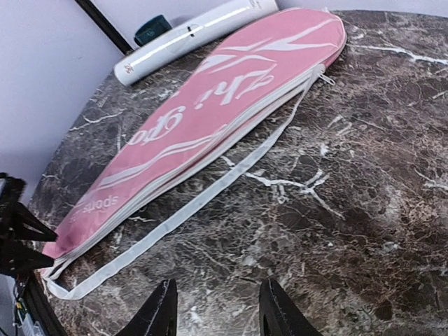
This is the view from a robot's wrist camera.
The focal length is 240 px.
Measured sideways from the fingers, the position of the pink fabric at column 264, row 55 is 6.9 cm to the right.
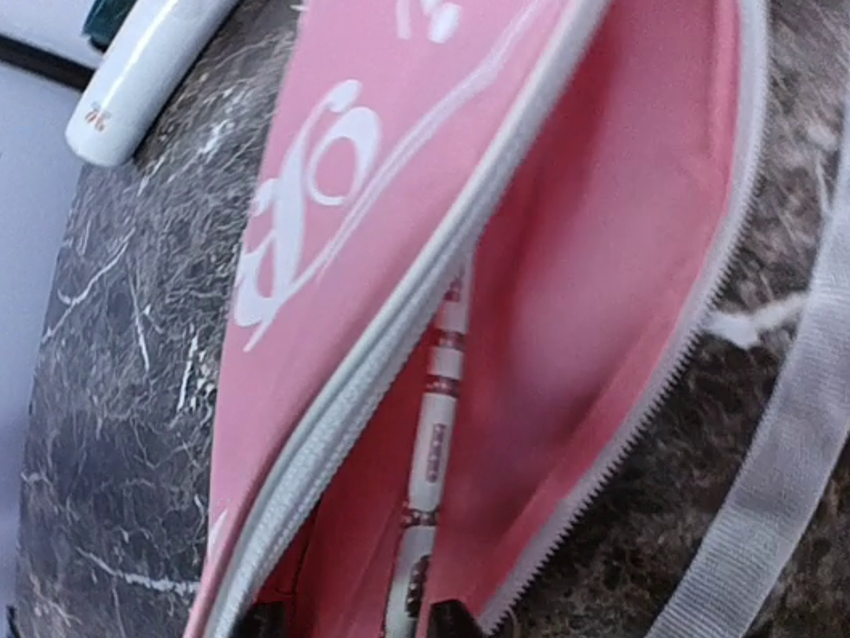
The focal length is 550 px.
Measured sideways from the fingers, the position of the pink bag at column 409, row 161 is 1.0 cm to the right.
